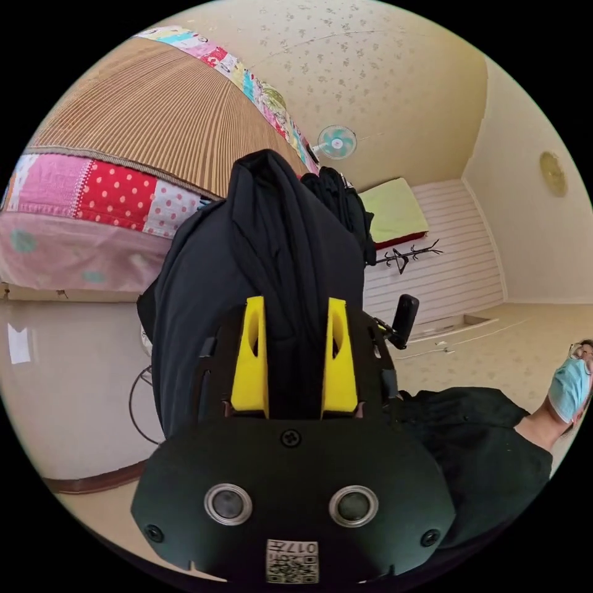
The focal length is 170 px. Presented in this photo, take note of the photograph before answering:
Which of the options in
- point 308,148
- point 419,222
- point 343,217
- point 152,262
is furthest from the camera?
point 419,222

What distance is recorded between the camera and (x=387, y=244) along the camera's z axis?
8.696 feet

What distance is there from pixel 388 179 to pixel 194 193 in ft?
10.94

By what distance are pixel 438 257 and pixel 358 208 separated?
110.75 inches

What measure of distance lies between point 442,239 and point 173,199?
3632 millimetres

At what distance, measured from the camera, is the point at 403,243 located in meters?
2.63

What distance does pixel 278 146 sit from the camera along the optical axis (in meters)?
0.75

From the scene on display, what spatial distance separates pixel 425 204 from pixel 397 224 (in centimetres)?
95.2

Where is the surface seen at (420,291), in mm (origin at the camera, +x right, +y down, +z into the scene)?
(2095, -196, 2602)

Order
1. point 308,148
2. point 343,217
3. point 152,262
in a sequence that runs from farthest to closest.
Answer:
point 308,148 > point 343,217 > point 152,262

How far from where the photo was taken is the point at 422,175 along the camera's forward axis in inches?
85.14

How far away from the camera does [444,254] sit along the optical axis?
7.812ft

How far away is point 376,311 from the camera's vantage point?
113.42 inches

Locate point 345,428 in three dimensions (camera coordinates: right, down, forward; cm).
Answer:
(1.5, 4.2, 4.8)

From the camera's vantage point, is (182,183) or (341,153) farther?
(341,153)

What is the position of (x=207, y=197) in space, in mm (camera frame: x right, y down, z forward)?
(-188, -213, 285)

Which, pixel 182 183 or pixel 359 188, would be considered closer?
pixel 182 183

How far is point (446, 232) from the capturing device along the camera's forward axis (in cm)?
231.7

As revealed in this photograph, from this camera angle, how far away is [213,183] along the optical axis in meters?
0.29

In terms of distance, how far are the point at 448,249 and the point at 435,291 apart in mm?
811

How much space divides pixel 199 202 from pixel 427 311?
132.14 inches

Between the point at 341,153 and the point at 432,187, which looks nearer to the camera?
the point at 341,153

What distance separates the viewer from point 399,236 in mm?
2418
